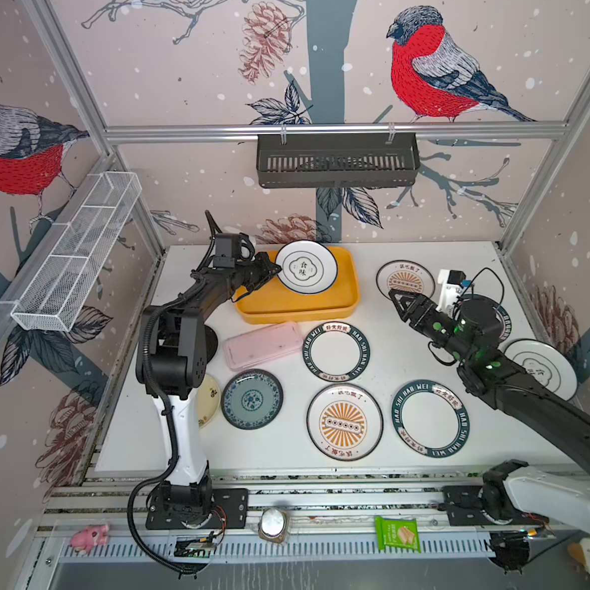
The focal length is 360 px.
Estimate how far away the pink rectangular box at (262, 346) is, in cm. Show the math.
True size ≈ 20.7 cm
Opposite edges: (225, 360), (300, 332)
Size in pixels = √((300 - 225)² + (360 - 332)²) = 80 px
Depth = focal length × true size / size in pixels = 360 × 20.7 / 80 = 93.2 cm
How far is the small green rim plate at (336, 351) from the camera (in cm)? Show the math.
True size ≈ 18.1 cm
Opposite edges: (302, 351), (370, 351)
Size in pixels = 370 - 302 = 68 px
Depth = focal length × true size / size in pixels = 360 × 18.1 / 68 = 95.8 cm
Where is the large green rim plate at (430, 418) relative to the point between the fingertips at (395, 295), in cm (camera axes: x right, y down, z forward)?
9.7, 29.3, 6.0
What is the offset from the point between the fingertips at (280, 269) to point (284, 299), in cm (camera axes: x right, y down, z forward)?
1.4, 8.1, -3.7
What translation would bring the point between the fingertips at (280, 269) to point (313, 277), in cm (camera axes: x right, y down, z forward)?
9.0, 2.2, 0.6
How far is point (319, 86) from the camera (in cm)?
89.7
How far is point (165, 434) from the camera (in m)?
0.598
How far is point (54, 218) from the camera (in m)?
0.788
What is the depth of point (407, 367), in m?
0.941
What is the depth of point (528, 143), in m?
0.983
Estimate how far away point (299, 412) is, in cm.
86.5
